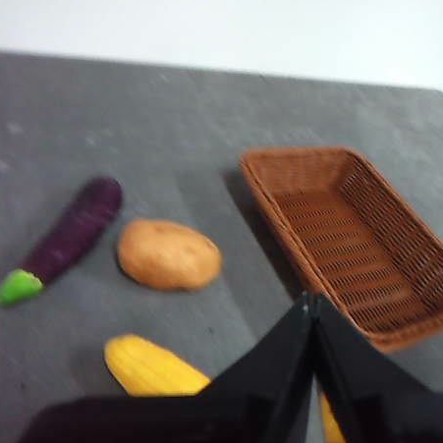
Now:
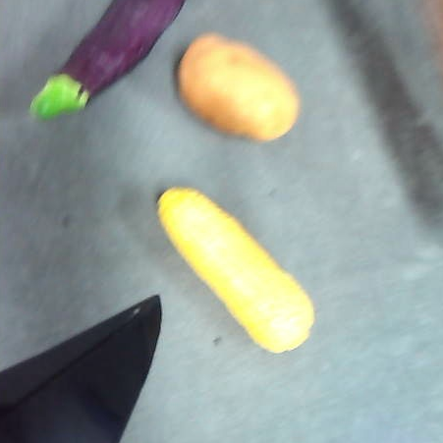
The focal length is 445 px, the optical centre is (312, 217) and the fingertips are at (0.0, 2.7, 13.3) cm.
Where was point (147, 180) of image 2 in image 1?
[96, 340]
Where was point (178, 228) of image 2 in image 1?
[121, 366]
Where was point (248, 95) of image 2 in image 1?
[173, 253]
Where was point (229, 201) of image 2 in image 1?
[172, 344]
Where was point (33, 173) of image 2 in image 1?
out of view
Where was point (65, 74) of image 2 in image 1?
[22, 269]
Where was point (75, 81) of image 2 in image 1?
[31, 271]
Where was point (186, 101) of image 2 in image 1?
[125, 271]
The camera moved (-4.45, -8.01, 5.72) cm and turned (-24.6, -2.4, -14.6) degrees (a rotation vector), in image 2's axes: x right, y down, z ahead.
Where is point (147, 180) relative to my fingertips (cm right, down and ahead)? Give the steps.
Same point in image 1: (96, 340)
Lens distortion: small
Corrected for the turn = (96, 340) rotated by (24.6, 2.4, 14.6) degrees = (119, 92)
Parallax in y = 92 − 180 = -88 px
Pixels from centre = 92 − 217 = -125 px
Depth = (focal length × move down − pixels from centre × move ahead) ÷ parallax = (445 × (-8.01) − (-125) × 5.72) ÷ (-88) = (-3564.45 − (-715)) ÷ (-88) = -2849.45 ÷ (-88) = 32.4 cm
Right of the camera = (x − centre x) × depth ÷ focal length = (147 − 312) × 32.4 ÷ 445 = -12.0 cm
Down from the camera = (y − centre y) × depth ÷ focal length = (180 − 217) × 32.4 ÷ 445 = -2.7 cm
Offset = (right, down, depth) − fingertips = (-12.0, -2.7, 32.4) − (0.0, 2.7, 13.3) = (-12.0, -5.4, 19.1) cm
Between the fingers? no
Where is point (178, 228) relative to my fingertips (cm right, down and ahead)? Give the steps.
Same point in image 1: (121, 366)
Lens distortion: small
Corrected for the turn = (121, 366) rotated by (24.6, 2.4, 14.6) degrees = (141, 123)
Parallax in y = 123 − 228 = -105 px
Pixels from centre = 123 − 217 = -94 px
Depth = (focal length × move down − pixels from centre × move ahead) ÷ parallax = (445 × (-8.01) − (-94) × 5.72) ÷ (-105) = (-3564.45 − (-537.68)) ÷ (-105) = -3026.77 ÷ (-105) = 28.8 cm
Right of the camera = (x − centre x) × depth ÷ focal length = (178 − 312) × 28.8 ÷ 445 = -8.7 cm
Down from the camera = (y − centre y) × depth ÷ focal length = (228 − 217) × 28.8 ÷ 445 = 0.7 cm
Offset = (right, down, depth) − fingertips = (-8.7, 0.7, 28.8) − (0.0, 2.7, 13.3) = (-8.7, -2.0, 15.5) cm
Between the fingers? no
